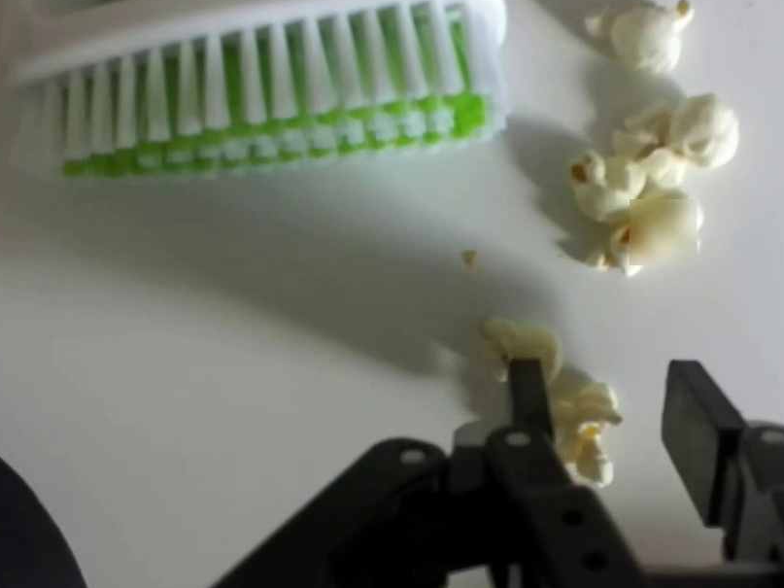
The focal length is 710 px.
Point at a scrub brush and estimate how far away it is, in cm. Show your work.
Pixel: (242, 73)
Opposite edges: (5, 77), (500, 77)
Size in pixels = 500 - 5 = 495 px
Actual size: about 10.0 cm
Depth = focal length * actual size / size in pixels = 710 * 10.0 / 495 = 14.3 cm
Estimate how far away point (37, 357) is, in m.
0.18
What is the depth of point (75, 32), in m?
0.14
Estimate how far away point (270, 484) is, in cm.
18.6
